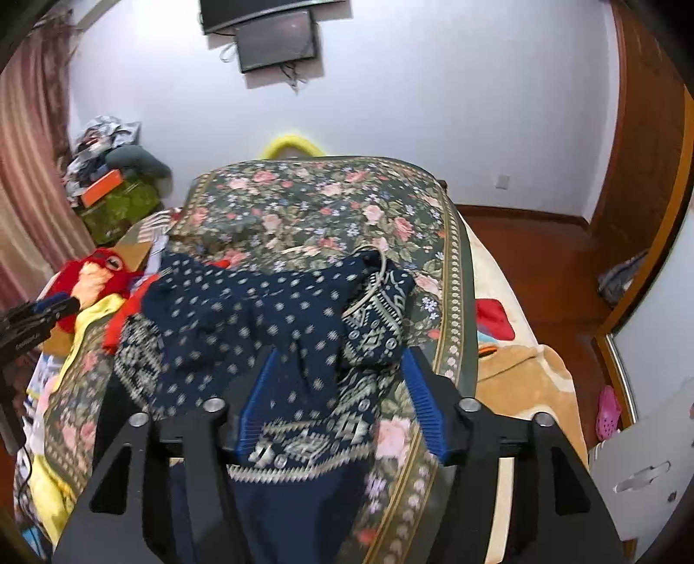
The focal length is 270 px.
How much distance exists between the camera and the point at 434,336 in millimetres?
352

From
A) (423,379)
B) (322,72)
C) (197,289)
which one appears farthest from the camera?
(322,72)

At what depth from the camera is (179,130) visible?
1219 millimetres

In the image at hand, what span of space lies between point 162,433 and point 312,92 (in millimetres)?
1472

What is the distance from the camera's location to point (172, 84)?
99.3cm

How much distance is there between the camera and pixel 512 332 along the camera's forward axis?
0.384 m

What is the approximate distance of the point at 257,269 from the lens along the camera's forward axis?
478 mm

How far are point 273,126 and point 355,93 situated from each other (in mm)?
470

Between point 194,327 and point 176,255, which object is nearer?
point 194,327

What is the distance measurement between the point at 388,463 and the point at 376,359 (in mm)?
119

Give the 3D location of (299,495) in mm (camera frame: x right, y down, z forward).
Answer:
(-37, 202, 198)

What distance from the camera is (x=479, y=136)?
3.818 ft

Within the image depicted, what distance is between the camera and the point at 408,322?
0.379 metres

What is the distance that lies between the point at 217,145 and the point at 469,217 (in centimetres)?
160.1

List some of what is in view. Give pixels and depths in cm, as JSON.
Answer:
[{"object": "tan blanket", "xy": [521, 382], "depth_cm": 27.6}, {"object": "garment", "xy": [260, 313], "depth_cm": 32.4}]

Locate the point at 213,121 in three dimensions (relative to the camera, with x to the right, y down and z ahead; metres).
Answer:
(-0.718, -0.947, 1.200)

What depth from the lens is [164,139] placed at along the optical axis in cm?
124.4

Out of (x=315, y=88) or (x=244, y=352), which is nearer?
(x=244, y=352)
